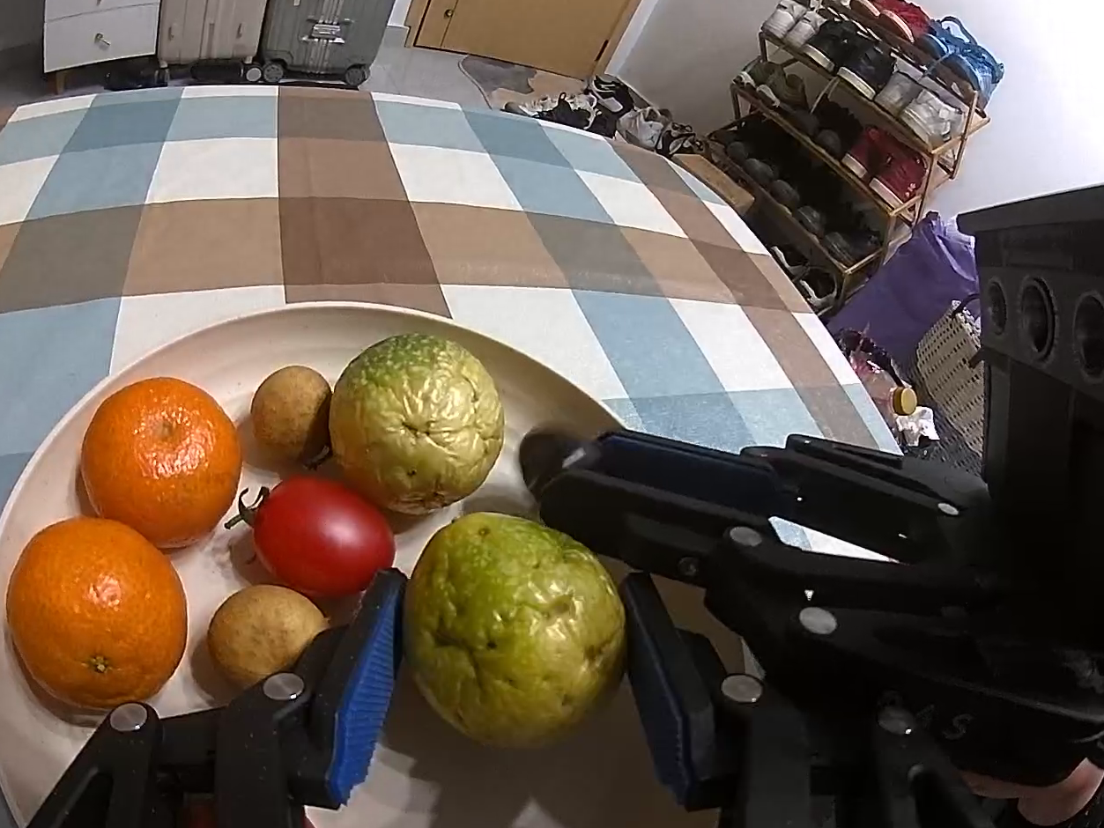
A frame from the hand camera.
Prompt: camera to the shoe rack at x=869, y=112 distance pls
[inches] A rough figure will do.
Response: 42 inches

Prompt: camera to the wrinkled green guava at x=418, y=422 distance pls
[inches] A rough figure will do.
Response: 5 inches

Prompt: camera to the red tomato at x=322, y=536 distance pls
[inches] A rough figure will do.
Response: 4 inches

